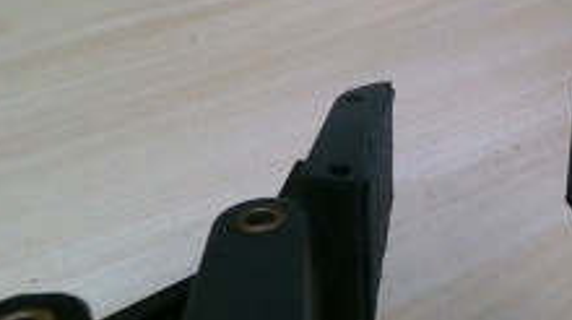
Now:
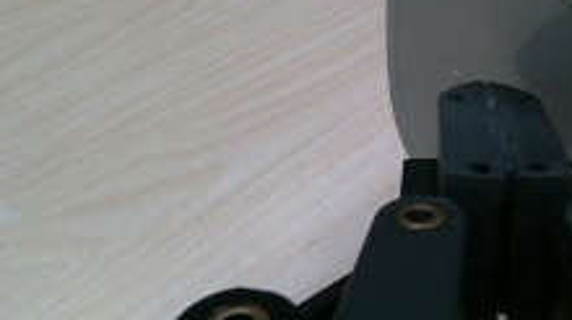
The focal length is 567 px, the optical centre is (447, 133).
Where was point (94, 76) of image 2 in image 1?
out of view
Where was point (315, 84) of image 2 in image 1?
out of view
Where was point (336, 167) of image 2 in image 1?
out of view
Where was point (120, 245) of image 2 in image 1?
out of view
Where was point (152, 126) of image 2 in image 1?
out of view
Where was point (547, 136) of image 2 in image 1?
on the gripper
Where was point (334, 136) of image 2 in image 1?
out of view
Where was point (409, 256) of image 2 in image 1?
on the gripper
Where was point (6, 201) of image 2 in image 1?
out of view
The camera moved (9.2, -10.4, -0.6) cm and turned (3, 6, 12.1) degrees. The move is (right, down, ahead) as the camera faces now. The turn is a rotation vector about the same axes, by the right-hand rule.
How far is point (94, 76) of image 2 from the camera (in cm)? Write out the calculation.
Match in image 1: out of view, so can't triangulate
Depth ≈ 28.8 cm
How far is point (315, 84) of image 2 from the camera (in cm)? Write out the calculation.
Match in image 1: out of view, so can't triangulate
Depth ≈ 30.4 cm
